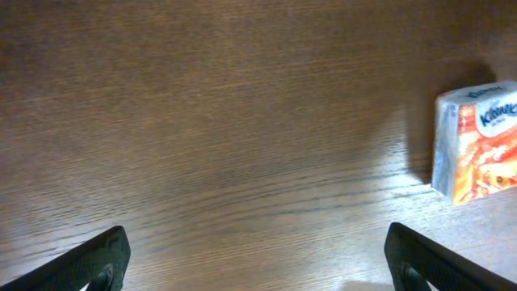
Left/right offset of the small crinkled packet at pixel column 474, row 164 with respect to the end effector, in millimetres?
Looks like 143 millimetres to the right.

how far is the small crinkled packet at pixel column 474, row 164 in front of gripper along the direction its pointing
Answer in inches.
3.1 inches forward.

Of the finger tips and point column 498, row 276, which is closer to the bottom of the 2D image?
Point column 498, row 276 is closer to the bottom edge than the finger tips.

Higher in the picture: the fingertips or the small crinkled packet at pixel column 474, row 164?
In the picture, the small crinkled packet at pixel column 474, row 164 appears higher than the fingertips.

